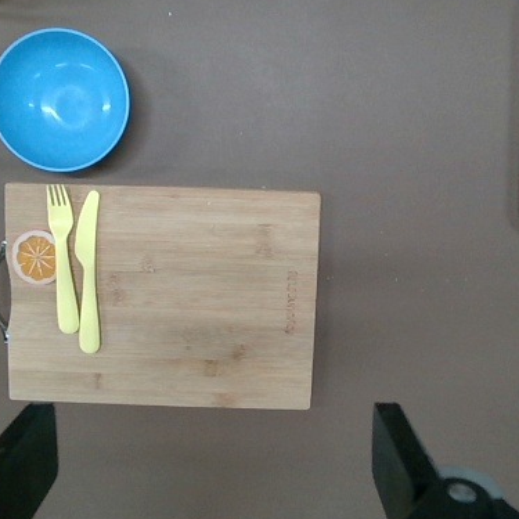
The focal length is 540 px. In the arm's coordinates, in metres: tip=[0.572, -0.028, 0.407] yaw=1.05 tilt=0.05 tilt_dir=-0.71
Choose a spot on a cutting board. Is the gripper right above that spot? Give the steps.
Cutting board: pixel (206, 269)
Going straight down, the gripper lands at: (243, 218)
Error right in the picture ≈ -0.040 m
Error up in the picture ≈ -0.053 m
Picture right, in the arm's axes = (cos(yaw), sin(yaw)) = (cos(1.05), sin(1.05)) = (0.498, 0.867)
Picture up, in the arm's axes = (-sin(yaw), cos(yaw)) = (-0.867, 0.498)
Move = error right × picture right + error up × picture up = -0.040 × (0.498, 0.867) + (-0.053) × (-0.867, 0.498) = (0.026, -0.061) m
Goal = tip + move = (0.572, -0.028) + (0.026, -0.061) = (0.598, -0.089) m
Length of the move = √(0.026² + (-0.061)²) = 0.066 m
Lined up (within 0.02 m)? 0.066 ≥ 0.02, so no
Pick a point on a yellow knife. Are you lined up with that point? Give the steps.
Yellow knife: pixel (86, 233)
Going straight down, the gripper lands at: (243, 218)
Error right in the picture ≈ -0.164 m
Error up in the picture ≈ -0.011 m
Picture right, in the arm's axes = (cos(yaw), sin(yaw)) = (cos(1.05), sin(1.05)) = (0.498, 0.867)
Picture up, in the arm's axes = (-sin(yaw), cos(yaw)) = (-0.867, 0.498)
Move = error right × picture right + error up × picture up = -0.164 × (0.498, 0.867) + (-0.011) × (-0.867, 0.498) = (-0.072, -0.148) m
Goal = tip + move = (0.572, -0.028) + (-0.072, -0.148) = (0.500, -0.176) m
Length of the move = √((-0.072)² + (-0.148)²) = 0.165 m
Lined up (within 0.02 m)? 0.165 ≥ 0.02, so no
